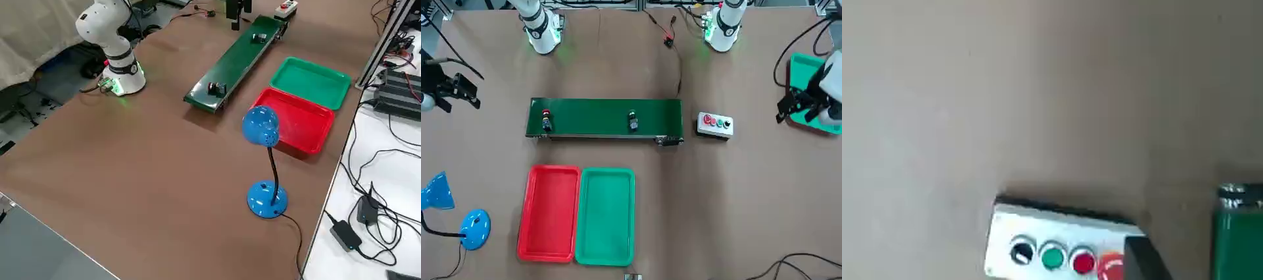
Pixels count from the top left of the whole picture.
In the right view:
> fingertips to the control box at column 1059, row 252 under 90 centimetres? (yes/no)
yes
